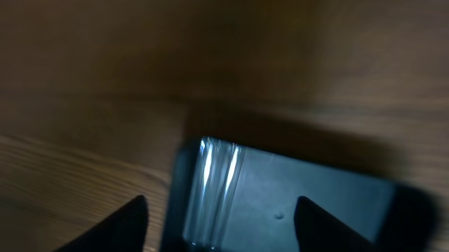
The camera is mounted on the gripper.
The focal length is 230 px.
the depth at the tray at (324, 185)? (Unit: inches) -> 7.9
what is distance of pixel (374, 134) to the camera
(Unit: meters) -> 0.190
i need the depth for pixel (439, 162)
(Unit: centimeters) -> 18.7
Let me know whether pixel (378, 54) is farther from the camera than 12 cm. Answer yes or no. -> Yes.
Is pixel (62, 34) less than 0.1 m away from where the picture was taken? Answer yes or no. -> No.
